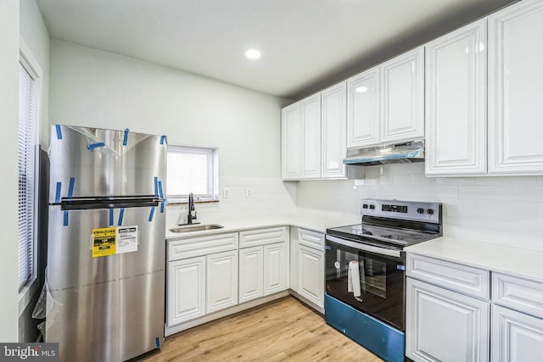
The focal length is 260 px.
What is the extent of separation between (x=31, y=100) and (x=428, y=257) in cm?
299

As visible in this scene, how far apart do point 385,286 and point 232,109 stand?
251cm

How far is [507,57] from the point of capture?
5.27ft

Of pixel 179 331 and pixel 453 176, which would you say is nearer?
pixel 453 176

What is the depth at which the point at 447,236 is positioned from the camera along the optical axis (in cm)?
214

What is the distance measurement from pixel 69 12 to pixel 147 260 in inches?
76.0

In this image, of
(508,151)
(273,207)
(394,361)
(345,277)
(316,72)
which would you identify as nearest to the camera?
(508,151)

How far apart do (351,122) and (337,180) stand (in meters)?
0.77

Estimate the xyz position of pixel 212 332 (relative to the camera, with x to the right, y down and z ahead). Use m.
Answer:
(-0.54, 1.40, 2.37)

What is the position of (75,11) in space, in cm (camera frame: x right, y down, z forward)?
(-142, -124, 187)

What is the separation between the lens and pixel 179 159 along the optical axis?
9.64ft

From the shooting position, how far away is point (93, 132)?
1810 mm

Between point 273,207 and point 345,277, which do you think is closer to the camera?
point 345,277

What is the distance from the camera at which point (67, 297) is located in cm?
173

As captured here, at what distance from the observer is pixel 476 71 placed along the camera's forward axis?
1.73 m

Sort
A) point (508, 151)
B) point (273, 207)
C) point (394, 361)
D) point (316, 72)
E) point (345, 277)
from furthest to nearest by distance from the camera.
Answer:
point (273, 207)
point (316, 72)
point (345, 277)
point (394, 361)
point (508, 151)

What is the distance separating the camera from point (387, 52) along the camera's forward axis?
246 centimetres

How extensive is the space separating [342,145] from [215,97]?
1.59 metres

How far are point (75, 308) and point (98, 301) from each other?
13 centimetres

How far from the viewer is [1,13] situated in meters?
0.51

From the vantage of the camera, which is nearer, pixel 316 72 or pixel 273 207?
pixel 316 72

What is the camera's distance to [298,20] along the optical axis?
197 centimetres

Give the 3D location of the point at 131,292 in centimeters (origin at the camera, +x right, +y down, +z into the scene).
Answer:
(-106, 84, 195)
